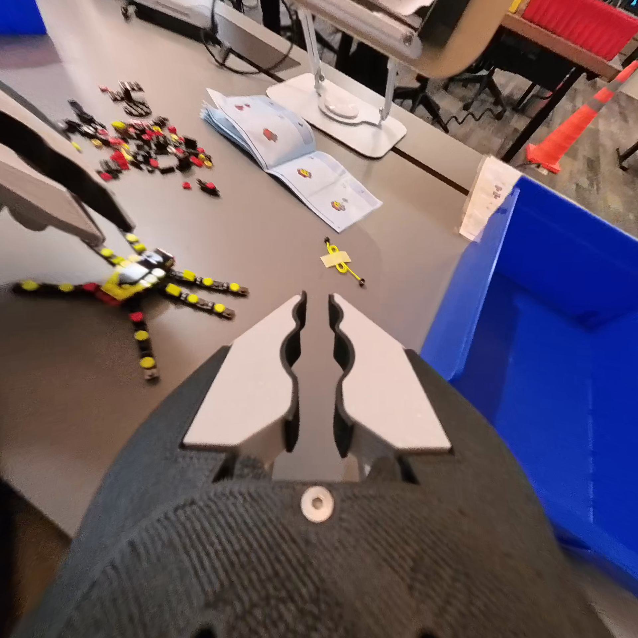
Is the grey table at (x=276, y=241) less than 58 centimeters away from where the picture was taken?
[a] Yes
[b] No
a
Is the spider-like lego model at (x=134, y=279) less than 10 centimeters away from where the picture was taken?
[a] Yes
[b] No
b
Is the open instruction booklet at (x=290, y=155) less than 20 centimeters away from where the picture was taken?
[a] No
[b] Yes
a
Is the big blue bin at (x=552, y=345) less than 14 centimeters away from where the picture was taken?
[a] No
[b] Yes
a
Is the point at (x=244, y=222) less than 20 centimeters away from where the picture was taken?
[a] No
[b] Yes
a
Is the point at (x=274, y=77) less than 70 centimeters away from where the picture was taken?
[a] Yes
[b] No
a
